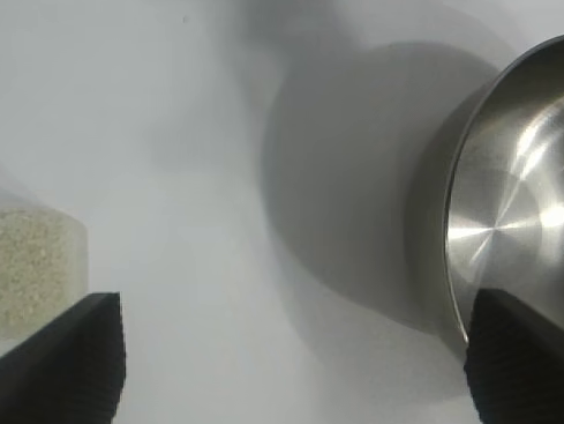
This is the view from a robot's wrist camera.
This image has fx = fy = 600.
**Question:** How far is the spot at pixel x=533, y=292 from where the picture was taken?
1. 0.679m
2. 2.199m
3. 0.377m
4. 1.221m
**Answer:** 3

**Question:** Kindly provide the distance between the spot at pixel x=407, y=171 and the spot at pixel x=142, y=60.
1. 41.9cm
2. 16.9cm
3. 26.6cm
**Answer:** 2

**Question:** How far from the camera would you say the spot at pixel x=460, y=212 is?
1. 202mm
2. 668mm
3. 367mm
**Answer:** 3

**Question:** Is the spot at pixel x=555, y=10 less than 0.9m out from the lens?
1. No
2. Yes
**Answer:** 2

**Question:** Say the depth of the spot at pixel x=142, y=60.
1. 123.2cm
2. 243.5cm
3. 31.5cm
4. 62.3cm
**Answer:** 3

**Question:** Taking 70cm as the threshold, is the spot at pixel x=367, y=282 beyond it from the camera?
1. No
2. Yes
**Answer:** 1

